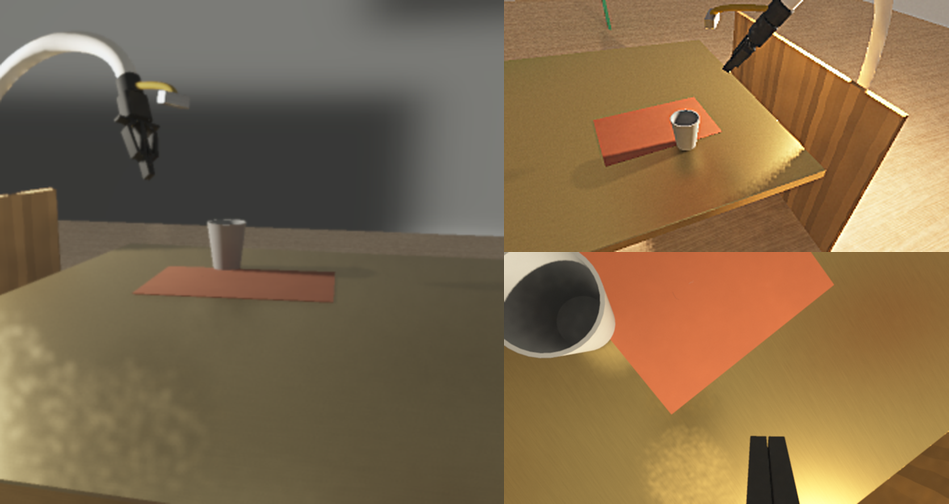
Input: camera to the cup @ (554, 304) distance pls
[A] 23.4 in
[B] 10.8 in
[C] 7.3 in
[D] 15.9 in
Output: B
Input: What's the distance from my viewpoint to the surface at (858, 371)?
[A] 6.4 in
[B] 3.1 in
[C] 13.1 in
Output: C
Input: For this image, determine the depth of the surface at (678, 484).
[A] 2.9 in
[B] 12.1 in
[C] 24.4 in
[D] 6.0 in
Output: B
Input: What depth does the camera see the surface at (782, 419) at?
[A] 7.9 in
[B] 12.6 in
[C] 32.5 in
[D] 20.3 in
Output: B
